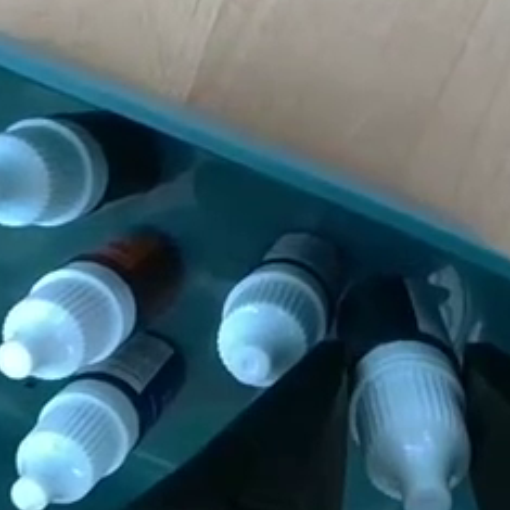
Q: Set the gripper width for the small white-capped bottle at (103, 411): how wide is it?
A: 0.016 metres
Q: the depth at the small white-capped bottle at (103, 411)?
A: 0.126 metres
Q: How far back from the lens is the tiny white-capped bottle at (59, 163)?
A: 0.110 metres
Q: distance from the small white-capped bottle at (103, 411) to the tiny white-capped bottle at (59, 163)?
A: 0.045 metres
